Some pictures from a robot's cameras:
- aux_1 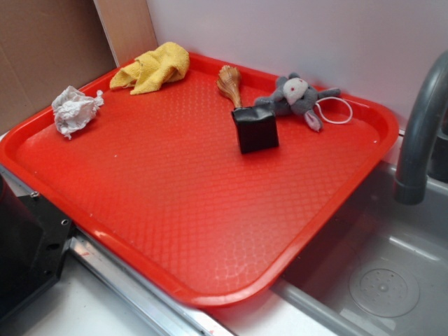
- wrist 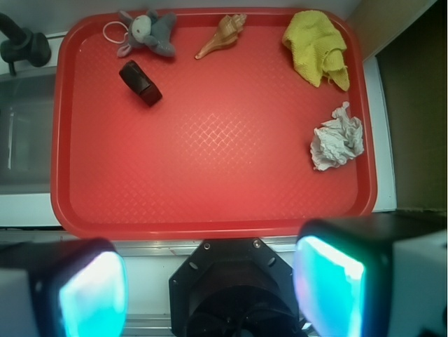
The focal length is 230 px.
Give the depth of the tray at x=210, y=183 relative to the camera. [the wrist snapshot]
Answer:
0.296 meters
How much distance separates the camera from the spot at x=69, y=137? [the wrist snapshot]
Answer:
0.296 meters
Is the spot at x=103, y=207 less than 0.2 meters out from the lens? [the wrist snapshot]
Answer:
no
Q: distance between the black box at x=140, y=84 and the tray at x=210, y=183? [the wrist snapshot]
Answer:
0.148 meters
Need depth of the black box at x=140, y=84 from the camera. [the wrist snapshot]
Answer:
0.273 meters
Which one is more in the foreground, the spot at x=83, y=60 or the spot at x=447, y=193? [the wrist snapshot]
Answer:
the spot at x=447, y=193
